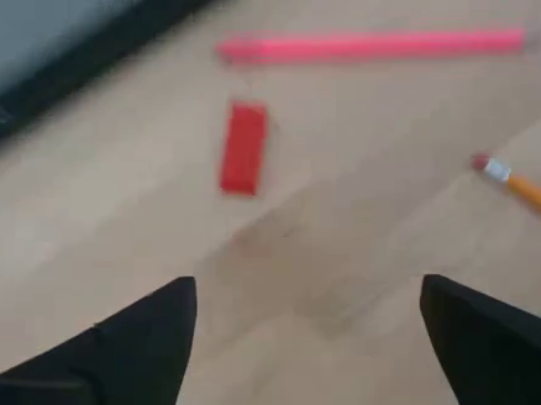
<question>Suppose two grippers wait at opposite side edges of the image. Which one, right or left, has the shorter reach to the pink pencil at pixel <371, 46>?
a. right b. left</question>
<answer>a</answer>
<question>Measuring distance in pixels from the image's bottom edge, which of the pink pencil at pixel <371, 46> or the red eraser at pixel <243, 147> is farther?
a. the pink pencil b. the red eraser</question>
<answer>a</answer>
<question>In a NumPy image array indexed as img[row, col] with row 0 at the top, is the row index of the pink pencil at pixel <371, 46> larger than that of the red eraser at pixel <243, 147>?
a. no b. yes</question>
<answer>a</answer>
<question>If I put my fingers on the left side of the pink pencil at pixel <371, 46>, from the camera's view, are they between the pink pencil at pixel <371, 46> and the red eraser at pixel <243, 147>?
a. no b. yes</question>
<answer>b</answer>
